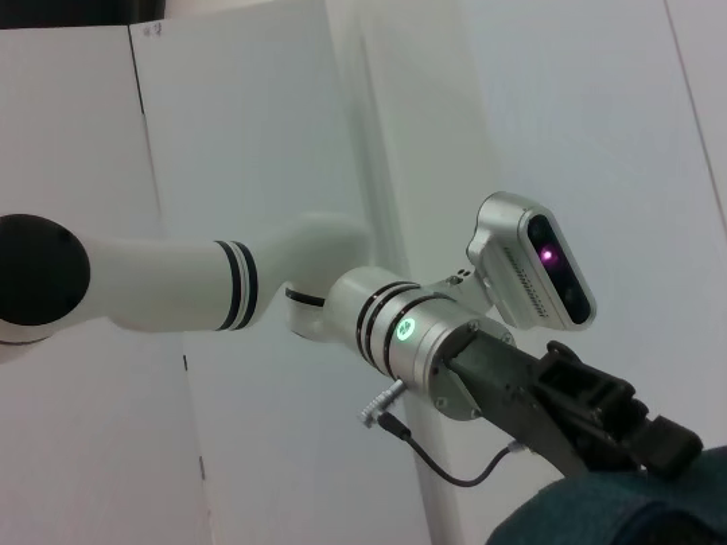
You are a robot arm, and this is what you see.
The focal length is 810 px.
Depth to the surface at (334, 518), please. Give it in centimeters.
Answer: approx. 134 cm
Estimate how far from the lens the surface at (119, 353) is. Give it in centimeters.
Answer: approx. 134 cm
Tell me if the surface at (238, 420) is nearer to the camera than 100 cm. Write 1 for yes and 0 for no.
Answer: 0
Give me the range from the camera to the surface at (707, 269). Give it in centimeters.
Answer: approx. 69 cm
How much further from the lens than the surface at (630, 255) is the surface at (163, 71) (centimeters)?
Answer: approx. 61 cm
